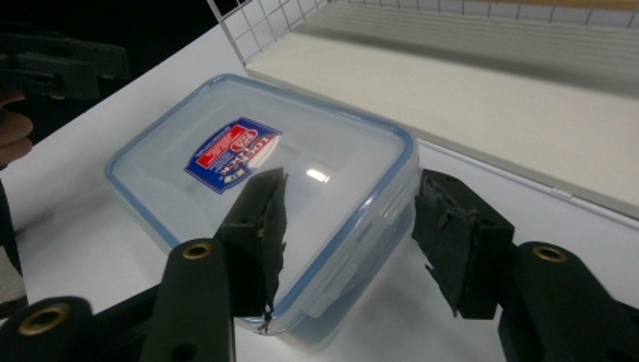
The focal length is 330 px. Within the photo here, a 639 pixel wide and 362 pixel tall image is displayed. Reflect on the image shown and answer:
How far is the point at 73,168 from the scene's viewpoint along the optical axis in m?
0.384

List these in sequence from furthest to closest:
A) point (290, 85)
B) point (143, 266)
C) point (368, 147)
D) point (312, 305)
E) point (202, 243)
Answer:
point (290, 85) > point (143, 266) > point (368, 147) > point (312, 305) > point (202, 243)

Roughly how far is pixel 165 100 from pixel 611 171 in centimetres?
44.9

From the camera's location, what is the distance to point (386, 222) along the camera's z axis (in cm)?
15.9

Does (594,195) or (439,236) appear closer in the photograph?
(439,236)

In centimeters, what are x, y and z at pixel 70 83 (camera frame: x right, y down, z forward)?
(-15.9, -6.2, 20.7)

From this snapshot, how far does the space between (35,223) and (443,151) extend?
0.399 metres

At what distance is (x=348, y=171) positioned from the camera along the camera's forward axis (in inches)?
6.52

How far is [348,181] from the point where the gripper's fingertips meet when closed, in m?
0.050

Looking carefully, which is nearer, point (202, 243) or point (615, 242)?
point (202, 243)

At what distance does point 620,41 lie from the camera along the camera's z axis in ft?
0.761

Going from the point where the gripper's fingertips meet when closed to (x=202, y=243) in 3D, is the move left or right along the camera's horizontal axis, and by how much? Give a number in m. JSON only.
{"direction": "left", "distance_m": 0.034}

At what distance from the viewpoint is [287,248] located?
14.9 centimetres

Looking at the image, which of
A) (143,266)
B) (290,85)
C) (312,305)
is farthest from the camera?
(290,85)

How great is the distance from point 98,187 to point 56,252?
0.245 feet

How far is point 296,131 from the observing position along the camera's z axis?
0.193 m

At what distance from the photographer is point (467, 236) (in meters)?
0.074

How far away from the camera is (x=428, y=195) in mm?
97

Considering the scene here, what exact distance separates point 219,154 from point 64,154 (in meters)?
0.341

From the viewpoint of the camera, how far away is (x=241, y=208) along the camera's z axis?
8.1 cm

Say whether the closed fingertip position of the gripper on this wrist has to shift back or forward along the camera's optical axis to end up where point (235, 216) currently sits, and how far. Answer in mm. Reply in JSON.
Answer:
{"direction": "back", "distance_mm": 35}

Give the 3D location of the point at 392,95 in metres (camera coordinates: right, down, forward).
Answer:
(0.061, -0.071, 0.272)

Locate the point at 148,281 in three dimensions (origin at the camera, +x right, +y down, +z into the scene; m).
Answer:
(-0.127, 0.075, 0.242)

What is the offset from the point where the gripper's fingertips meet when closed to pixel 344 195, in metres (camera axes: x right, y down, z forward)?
(0.003, 0.000, 0.045)

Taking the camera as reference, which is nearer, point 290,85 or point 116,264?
point 116,264

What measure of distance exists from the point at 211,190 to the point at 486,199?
0.166m

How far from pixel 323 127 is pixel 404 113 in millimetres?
94
